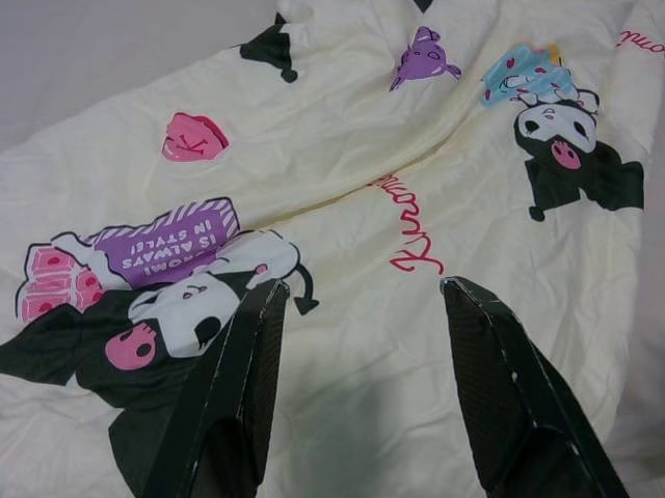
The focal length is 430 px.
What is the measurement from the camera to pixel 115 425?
290 millimetres

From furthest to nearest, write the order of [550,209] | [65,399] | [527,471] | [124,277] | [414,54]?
[414,54]
[550,209]
[124,277]
[65,399]
[527,471]

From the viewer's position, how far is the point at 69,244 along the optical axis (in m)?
0.364

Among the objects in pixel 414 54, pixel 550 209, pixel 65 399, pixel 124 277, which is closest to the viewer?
pixel 65 399

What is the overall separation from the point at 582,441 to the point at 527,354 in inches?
0.67

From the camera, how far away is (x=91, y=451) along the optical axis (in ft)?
0.934

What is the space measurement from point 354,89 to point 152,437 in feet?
1.263

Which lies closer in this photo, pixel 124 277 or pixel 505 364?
pixel 505 364

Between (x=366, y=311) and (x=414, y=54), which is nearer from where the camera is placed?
(x=366, y=311)

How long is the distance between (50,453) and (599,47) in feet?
2.407

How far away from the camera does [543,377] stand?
0.074m

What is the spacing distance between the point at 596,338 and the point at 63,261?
44.9 cm

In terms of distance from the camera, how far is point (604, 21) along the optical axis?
0.581 meters

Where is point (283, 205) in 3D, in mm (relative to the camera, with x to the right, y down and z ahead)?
(-51, -40, 388)

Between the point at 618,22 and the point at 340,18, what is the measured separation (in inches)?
15.59

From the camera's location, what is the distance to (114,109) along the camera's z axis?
0.452 meters

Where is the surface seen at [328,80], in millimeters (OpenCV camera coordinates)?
(-12, -192, 478)

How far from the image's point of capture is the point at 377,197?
15.86 inches

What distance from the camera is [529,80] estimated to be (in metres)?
0.509

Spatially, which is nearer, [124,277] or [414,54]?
[124,277]

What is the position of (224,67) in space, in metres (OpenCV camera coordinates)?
(-0.136, -0.218, 0.502)

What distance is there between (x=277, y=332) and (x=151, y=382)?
0.249 metres

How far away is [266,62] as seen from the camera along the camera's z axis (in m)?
0.504
